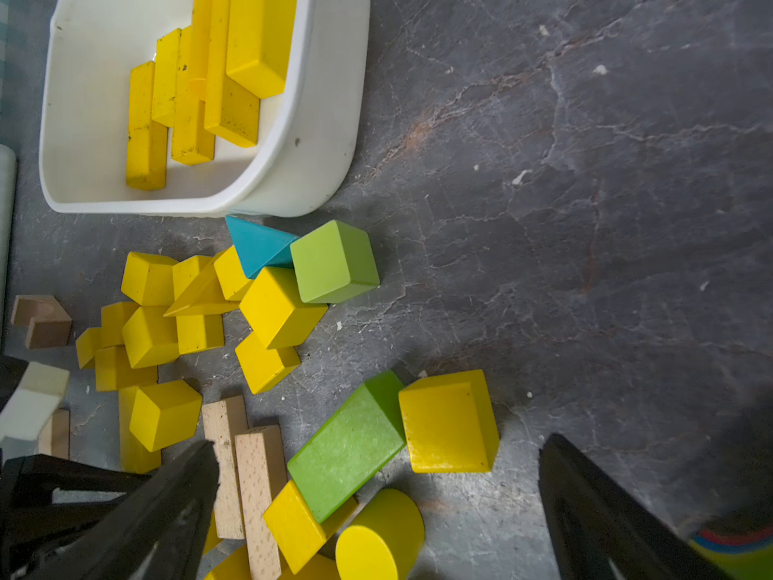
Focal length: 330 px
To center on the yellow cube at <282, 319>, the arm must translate left.
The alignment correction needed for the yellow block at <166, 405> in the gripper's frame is 138 millimeters to the left and 77 millimeters down.
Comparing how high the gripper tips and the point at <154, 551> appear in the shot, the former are higher.
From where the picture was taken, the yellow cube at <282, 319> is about 164 millimeters away.
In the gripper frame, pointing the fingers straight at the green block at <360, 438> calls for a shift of 7 millimeters to the left and 31 millimeters down.
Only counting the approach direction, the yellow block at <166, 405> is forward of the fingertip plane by 94 millimeters.
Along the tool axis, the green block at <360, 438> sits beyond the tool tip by 34 millimeters.
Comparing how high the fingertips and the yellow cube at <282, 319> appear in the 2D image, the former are lower.
